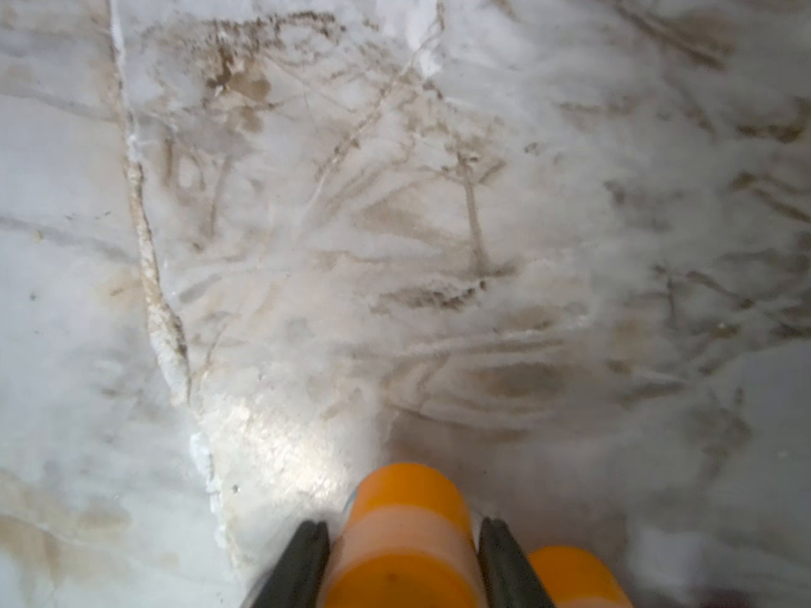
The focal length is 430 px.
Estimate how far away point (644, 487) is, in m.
0.120
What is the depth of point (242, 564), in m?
0.128
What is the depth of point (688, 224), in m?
0.117
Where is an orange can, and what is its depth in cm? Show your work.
Pixel: (423, 552)
Endpoints: (325, 572), (479, 572)
Size in the image = 479 − 325 = 154 px
Physical size ≈ 2.7 cm
Depth = focal length × physical size ÷ size in the image = 430 × 2.7 ÷ 154 = 7.5 cm
